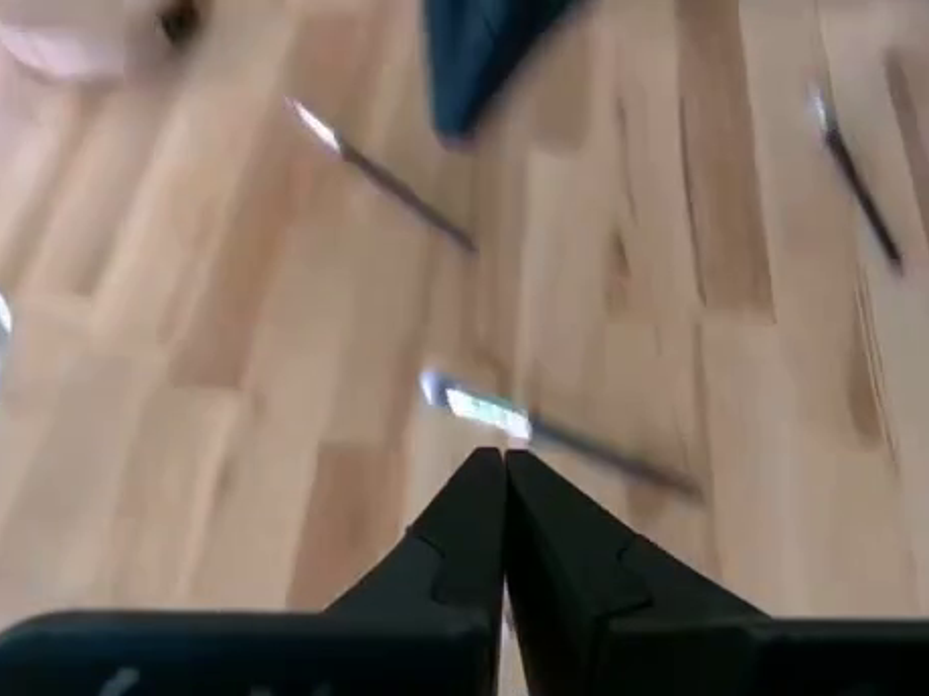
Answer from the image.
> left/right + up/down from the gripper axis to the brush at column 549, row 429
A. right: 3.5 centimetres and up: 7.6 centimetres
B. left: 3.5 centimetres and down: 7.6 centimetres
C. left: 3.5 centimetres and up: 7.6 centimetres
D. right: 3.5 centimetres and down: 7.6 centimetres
D. right: 3.5 centimetres and down: 7.6 centimetres
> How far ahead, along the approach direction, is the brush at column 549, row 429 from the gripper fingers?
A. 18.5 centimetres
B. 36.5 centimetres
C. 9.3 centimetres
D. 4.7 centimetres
A. 18.5 centimetres
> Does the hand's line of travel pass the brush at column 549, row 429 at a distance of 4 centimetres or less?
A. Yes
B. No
B. No
